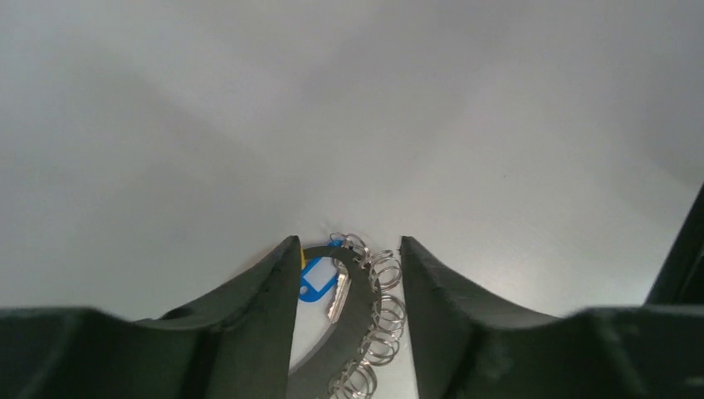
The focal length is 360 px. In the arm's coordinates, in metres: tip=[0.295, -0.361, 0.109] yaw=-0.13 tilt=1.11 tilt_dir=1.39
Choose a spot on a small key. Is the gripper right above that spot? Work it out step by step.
Small key: at (343, 274)
Where the gripper would land: (337, 258)
Error right in the picture: about 0.004 m
Error up in the picture: about -0.011 m
Picture right, in the arm's axes = (cos(yaw), sin(yaw)) = (cos(-0.13), sin(-0.13)) = (0.992, -0.130)
Picture up, in the arm's axes = (-sin(yaw), cos(yaw)) = (0.130, 0.992)
Move = error right * picture right + error up * picture up = 0.004 * (0.992, -0.130) + (-0.011) * (0.130, 0.992) = (0.003, -0.011) m
Target = tip + move = (0.295, -0.361) + (0.003, -0.011) = (0.298, -0.372) m
Distance to move = sqrt(0.003^2 + (-0.011)^2) = 0.011 m
Lined up (within 0.02 m)? 0.011 < 0.02, so yes
